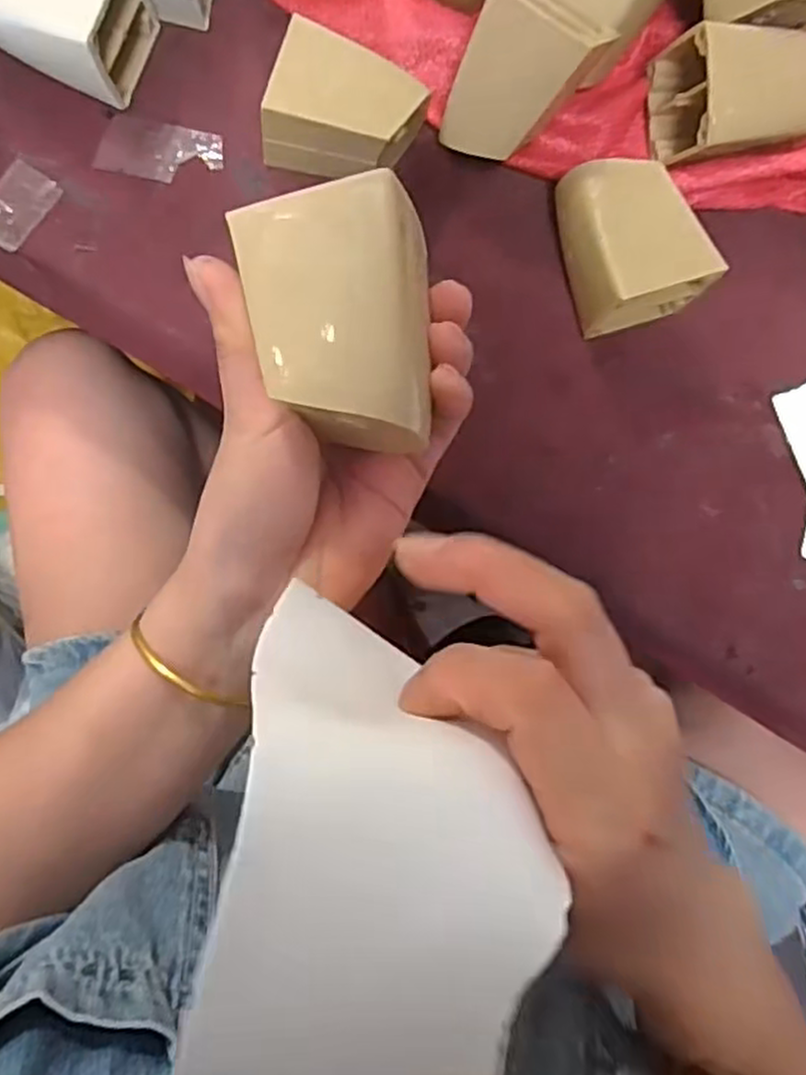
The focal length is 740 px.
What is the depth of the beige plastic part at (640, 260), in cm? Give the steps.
Edge pixels: (607, 159), (656, 320)
Physical size ≈ 8.4 cm
Size in the image = √((656 − 607)² + (320 − 159)²) = 168 px
Depth = focal length × physical size / size in the image = 740 × 8.4 / 168 = 37.0 cm
